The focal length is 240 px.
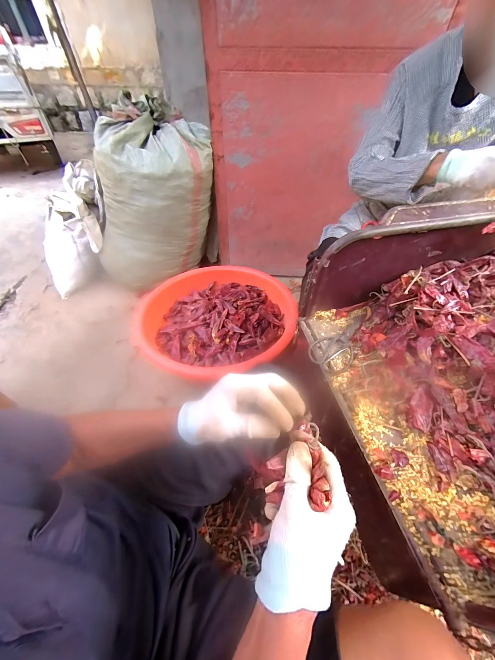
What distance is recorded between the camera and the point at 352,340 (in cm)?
57.1

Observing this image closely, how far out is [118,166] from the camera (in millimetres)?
931

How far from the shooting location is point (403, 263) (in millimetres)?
575

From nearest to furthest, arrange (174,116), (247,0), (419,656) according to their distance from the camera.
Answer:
1. (419,656)
2. (247,0)
3. (174,116)

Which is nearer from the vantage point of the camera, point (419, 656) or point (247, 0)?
point (419, 656)

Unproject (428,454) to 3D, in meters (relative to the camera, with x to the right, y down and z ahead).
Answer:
(0.305, 0.210, 0.408)

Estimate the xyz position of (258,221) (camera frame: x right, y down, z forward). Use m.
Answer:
(0.052, -0.538, 1.206)

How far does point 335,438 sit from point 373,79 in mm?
1204

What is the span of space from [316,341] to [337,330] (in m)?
0.071

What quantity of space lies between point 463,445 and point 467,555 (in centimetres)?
16.6

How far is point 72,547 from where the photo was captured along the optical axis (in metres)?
0.260

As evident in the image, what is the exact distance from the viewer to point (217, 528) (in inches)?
23.33

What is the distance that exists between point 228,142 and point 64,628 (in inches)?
49.53

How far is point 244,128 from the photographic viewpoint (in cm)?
93.2

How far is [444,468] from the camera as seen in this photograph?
384 mm

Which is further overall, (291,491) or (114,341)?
(114,341)

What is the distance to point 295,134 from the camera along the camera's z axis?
38.78 inches

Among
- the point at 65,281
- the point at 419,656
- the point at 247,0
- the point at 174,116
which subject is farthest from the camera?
the point at 65,281

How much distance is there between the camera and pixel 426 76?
0.592m

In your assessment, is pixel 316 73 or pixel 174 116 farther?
pixel 174 116

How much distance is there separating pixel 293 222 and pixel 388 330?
81.4 centimetres

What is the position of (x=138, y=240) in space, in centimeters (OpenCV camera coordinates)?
(-51.4, -42.2, 114.7)

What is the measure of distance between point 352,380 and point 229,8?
1.207 meters
